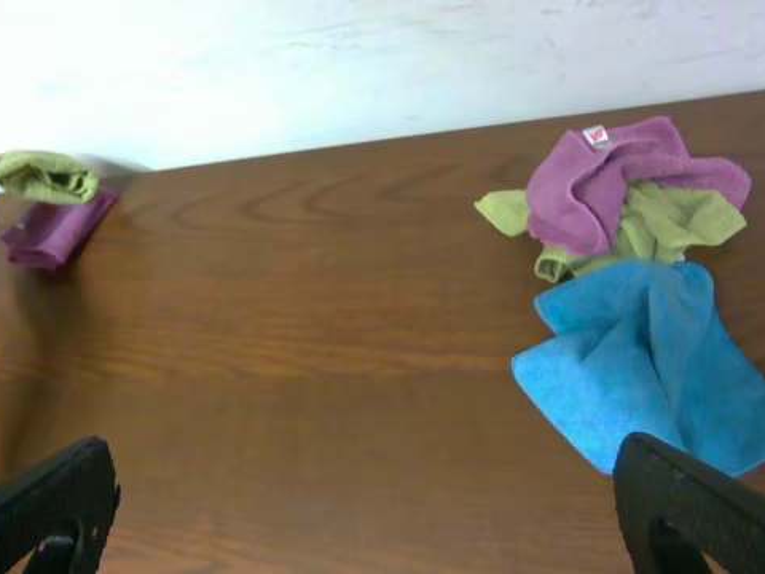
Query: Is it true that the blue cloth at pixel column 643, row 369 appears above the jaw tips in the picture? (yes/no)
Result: yes
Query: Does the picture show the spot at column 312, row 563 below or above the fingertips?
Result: below
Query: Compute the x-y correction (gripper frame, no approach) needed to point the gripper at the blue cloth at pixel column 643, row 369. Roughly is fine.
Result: 22 cm right, then 16 cm down
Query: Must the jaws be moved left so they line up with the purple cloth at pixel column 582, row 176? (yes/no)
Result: no
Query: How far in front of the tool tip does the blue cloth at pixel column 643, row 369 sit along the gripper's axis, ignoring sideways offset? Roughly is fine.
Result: around 27 cm
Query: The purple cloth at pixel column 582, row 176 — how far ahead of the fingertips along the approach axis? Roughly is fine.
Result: around 40 cm
